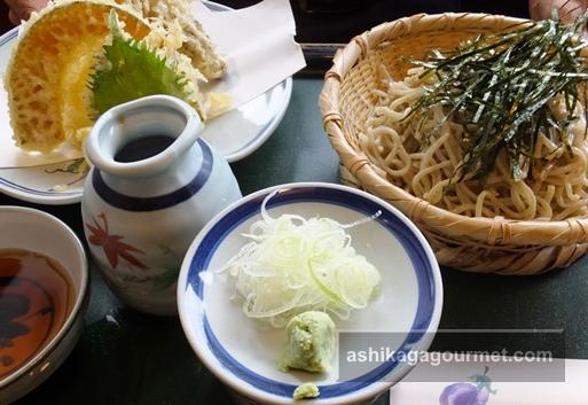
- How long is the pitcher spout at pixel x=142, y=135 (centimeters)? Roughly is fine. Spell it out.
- Five centimetres.
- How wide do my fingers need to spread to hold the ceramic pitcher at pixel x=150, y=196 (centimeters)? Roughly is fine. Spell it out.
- Seven centimetres.
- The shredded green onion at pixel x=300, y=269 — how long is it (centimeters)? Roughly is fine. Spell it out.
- Seven centimetres.
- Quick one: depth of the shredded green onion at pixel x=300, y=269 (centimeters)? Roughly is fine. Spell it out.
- Forty-one centimetres.
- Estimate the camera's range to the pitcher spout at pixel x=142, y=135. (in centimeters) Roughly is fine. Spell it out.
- Forty-three centimetres.
